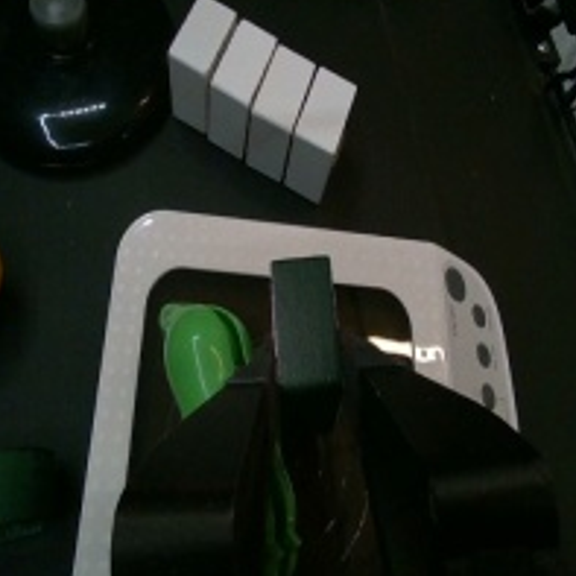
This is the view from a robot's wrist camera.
What is the distance between the camera and the white-rimmed stove near (217, 249)? Roughly is fine.
Answer: 23 centimeters.
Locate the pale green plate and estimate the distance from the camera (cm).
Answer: I can't find the pale green plate in this picture.
How far does the surface at (375, 209) lie from the point of view of this shot? Roughly is fine.
Answer: 29 centimeters.
